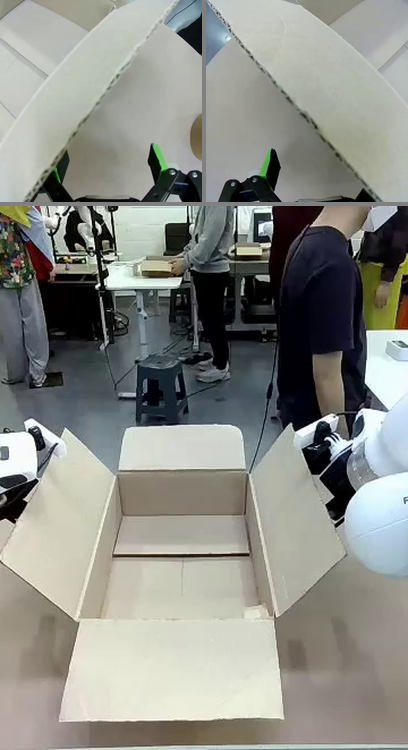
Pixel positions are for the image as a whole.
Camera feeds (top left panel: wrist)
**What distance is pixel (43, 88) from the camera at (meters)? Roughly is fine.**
Around 0.15 m.

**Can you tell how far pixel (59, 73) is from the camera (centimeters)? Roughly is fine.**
Roughly 16 cm.

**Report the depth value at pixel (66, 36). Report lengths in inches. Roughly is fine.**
Pixel (66, 36) sits about 11 in away.

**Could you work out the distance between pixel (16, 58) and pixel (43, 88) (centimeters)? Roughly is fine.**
~17 cm

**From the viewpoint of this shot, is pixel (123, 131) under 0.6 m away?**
Yes

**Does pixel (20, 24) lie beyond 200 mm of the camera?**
Yes

